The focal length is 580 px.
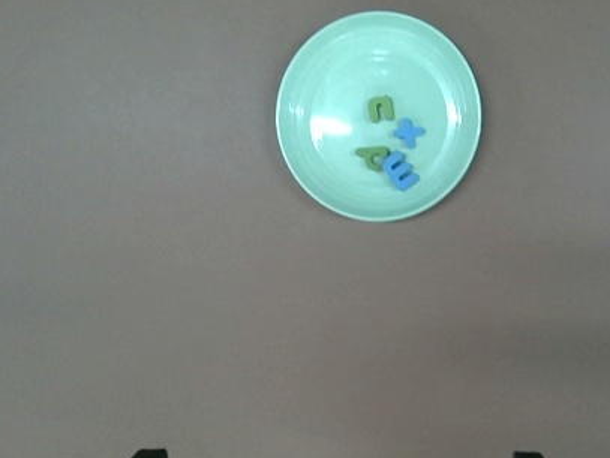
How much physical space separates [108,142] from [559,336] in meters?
0.517

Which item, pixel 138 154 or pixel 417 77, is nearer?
pixel 417 77

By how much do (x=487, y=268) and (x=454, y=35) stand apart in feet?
0.782

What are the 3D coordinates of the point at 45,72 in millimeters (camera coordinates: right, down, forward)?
(-266, -161, 646)

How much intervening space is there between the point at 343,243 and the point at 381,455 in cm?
24.1

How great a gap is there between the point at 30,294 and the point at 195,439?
242 millimetres

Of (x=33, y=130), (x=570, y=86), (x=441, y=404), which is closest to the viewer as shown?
(x=570, y=86)

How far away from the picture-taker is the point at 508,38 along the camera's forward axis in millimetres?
567

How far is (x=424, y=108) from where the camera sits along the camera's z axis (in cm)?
58.3

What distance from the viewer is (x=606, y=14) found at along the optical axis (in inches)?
21.63

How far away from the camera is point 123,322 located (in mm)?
658

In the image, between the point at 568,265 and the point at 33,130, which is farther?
the point at 33,130

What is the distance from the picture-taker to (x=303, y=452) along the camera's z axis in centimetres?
63.9

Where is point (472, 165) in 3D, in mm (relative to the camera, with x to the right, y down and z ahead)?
(172, -65, 583)

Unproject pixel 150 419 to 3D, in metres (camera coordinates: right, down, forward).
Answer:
(-0.172, 0.215, 0.664)

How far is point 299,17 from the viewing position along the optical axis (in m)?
0.599

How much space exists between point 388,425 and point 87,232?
1.271 feet

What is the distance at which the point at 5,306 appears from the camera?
67.9cm

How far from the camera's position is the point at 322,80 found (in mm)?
594

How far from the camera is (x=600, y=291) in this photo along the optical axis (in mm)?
572

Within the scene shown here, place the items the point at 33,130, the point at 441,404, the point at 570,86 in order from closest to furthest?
the point at 570,86, the point at 441,404, the point at 33,130

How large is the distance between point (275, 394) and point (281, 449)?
0.214 ft
